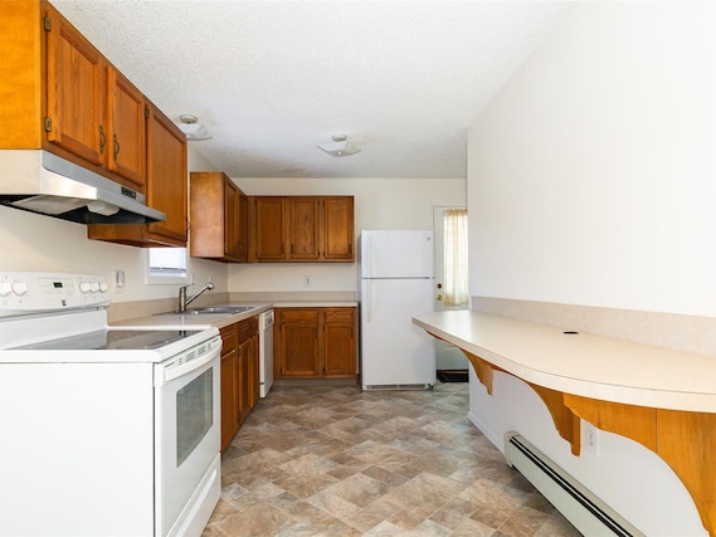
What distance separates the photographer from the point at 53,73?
1459 millimetres

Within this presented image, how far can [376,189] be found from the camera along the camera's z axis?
5.11 metres

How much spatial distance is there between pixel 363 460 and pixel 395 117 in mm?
2470

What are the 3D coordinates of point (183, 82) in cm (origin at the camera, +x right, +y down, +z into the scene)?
(-108, -115, 253)

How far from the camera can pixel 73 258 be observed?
212 centimetres

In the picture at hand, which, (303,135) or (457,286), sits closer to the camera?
(303,135)

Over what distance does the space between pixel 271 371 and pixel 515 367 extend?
353 centimetres

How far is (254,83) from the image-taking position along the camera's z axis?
257cm

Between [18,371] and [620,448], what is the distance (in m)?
2.21

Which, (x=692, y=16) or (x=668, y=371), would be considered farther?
(x=692, y=16)

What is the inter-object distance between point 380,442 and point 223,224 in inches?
86.9

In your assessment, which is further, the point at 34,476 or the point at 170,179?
the point at 170,179

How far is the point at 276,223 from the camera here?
4760mm

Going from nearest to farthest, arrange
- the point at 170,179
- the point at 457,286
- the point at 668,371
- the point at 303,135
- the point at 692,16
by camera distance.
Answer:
1. the point at 668,371
2. the point at 692,16
3. the point at 170,179
4. the point at 303,135
5. the point at 457,286

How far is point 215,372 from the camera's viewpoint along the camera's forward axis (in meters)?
2.24

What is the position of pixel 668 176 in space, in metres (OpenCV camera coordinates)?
(1.02, -0.30, 1.35)

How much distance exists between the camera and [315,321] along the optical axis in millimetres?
4538

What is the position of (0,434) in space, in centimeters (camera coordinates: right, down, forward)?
(-123, 57, 141)

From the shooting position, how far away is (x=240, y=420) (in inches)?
124

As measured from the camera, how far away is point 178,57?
88.9 inches

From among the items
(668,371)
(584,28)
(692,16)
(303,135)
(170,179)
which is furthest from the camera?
(303,135)

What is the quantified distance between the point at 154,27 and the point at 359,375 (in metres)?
3.82

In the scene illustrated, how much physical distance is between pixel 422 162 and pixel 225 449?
10.8 ft
